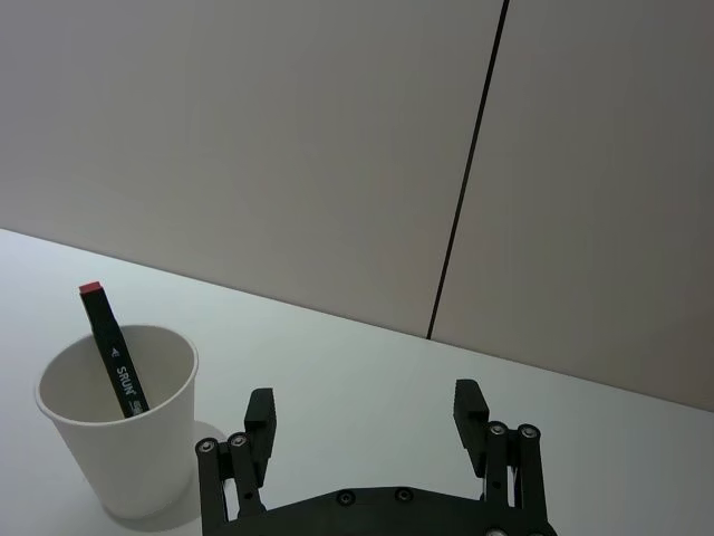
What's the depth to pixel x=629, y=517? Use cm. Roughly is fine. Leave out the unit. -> 35
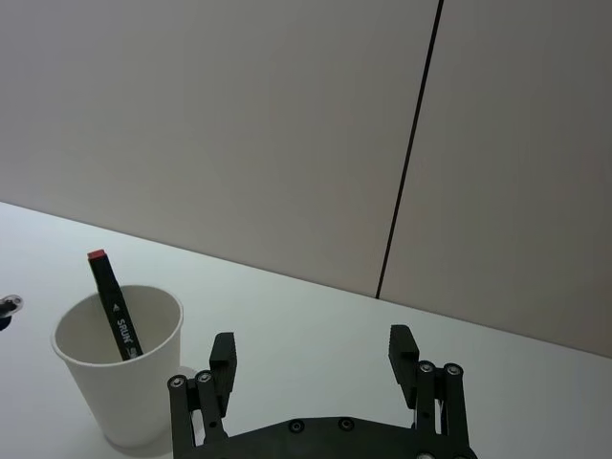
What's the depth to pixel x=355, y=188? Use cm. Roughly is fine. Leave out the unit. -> 45
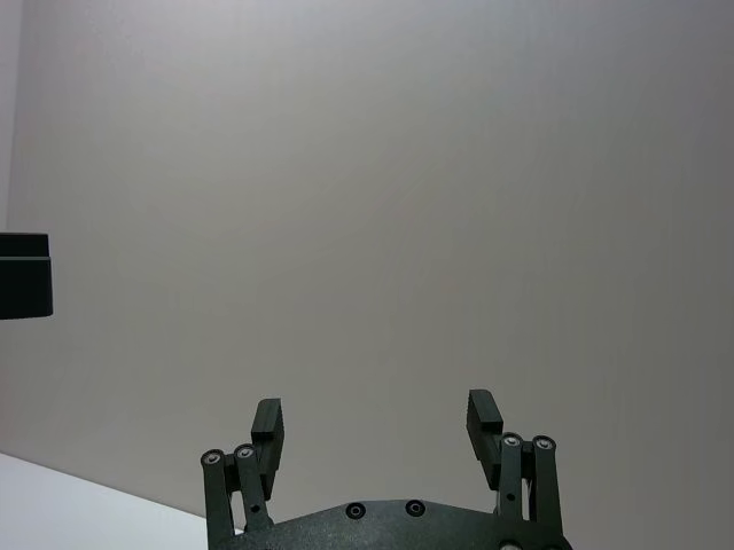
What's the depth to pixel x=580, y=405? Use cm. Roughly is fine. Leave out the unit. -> 36
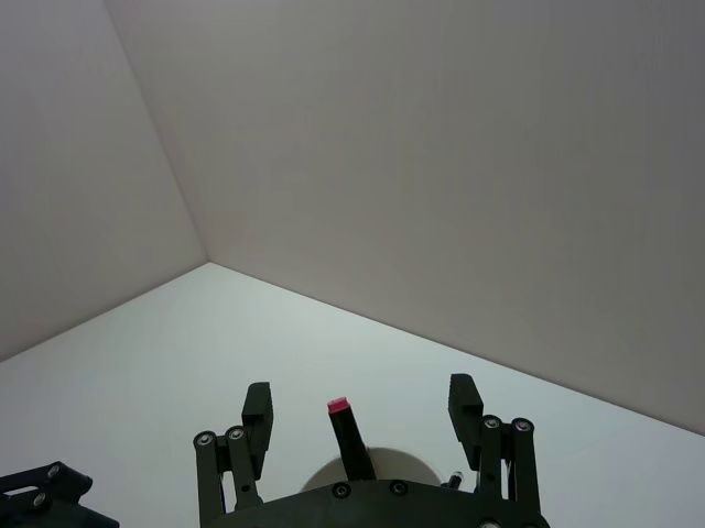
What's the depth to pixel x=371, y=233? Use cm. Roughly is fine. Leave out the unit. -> 52
